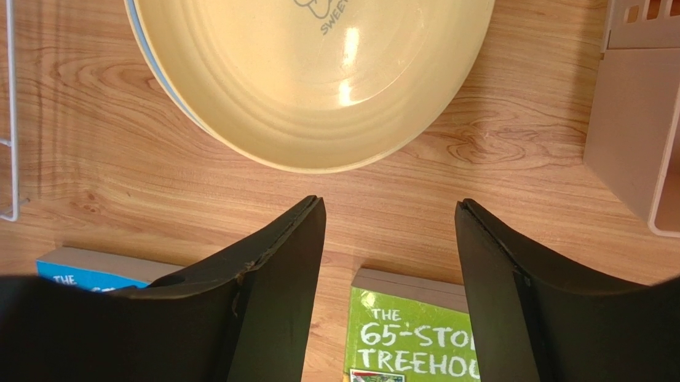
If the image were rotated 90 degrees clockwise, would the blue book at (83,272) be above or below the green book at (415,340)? above
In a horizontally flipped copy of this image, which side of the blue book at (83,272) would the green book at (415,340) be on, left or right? left
